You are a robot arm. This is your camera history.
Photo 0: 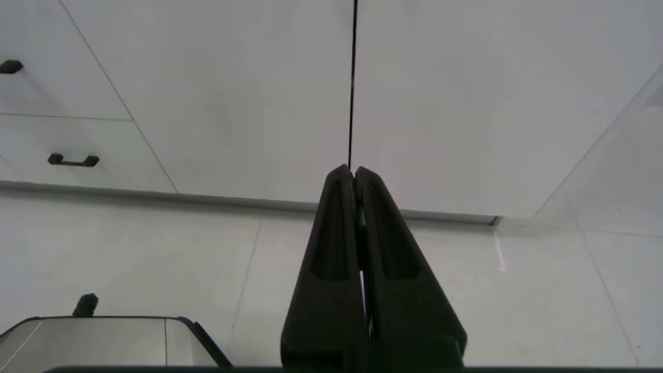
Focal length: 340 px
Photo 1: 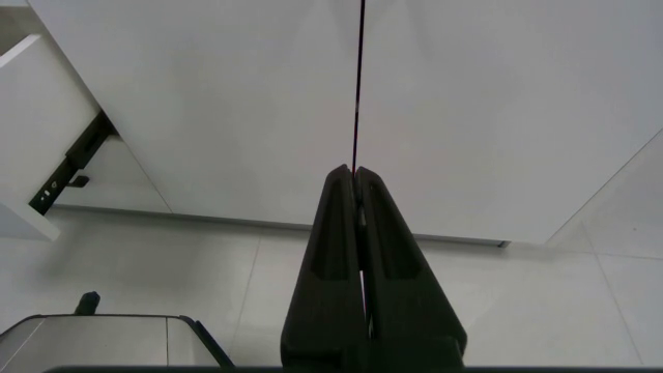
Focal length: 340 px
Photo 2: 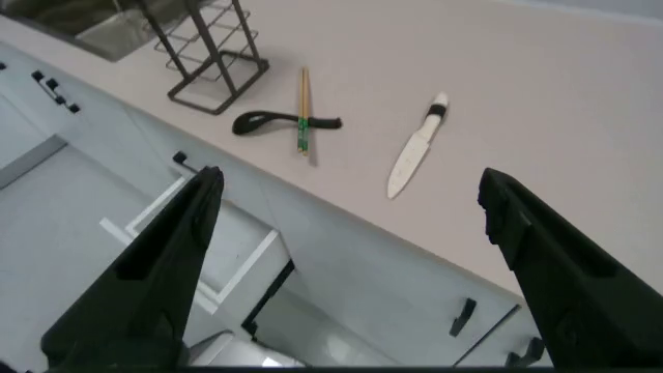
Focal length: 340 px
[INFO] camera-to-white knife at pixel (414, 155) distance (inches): 17
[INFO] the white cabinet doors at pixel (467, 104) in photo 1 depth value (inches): 16
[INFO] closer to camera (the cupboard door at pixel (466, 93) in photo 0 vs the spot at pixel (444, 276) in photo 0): cupboard door at pixel (466, 93) in photo 0
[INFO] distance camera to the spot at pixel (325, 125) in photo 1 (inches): 18
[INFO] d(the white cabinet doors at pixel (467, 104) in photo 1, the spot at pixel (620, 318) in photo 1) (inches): 23
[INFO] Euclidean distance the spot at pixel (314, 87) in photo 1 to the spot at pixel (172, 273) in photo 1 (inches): 21
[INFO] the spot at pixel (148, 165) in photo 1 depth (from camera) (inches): 23
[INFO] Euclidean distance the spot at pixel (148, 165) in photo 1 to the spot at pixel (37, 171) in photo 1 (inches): 6
